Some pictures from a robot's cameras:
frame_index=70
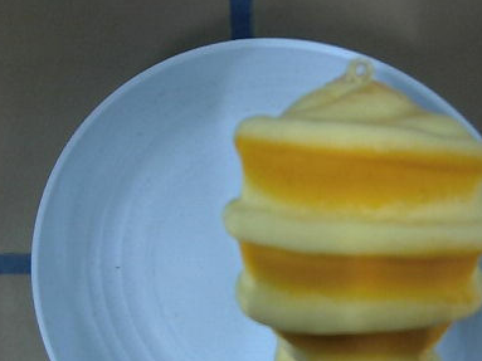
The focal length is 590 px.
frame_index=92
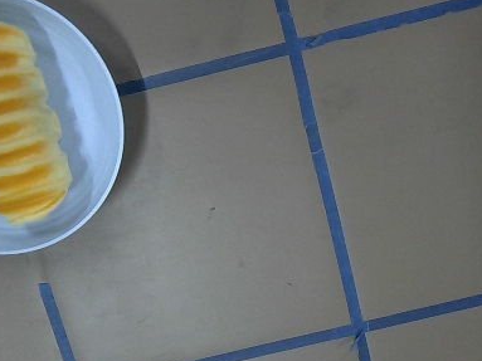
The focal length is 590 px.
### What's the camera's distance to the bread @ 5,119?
44.4 centimetres

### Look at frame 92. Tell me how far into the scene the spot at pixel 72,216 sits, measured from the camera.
48.3 centimetres

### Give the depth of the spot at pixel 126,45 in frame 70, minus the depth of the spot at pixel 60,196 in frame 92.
-21.2 centimetres

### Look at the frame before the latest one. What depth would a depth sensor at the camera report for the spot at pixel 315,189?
11.7 centimetres

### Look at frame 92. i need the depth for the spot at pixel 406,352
49.1 centimetres

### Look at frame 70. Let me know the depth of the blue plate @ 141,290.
26.7 centimetres

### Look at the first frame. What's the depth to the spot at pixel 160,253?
26.3 centimetres

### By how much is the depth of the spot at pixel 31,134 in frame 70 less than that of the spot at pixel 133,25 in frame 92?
19.5 centimetres

